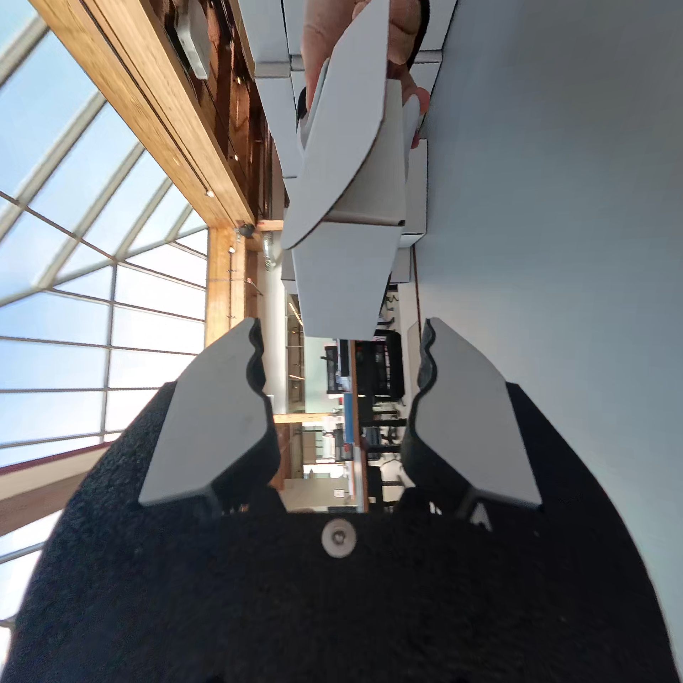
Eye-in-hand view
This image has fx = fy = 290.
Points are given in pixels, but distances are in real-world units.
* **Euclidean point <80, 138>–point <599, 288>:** 20.6 ft.
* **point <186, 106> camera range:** 13.3 ft.
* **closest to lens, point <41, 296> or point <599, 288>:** Point <599, 288>.
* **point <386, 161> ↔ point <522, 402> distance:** 0.4 ft.
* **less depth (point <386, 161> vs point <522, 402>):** Point <522, 402>.
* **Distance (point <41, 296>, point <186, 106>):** 11.9 ft.
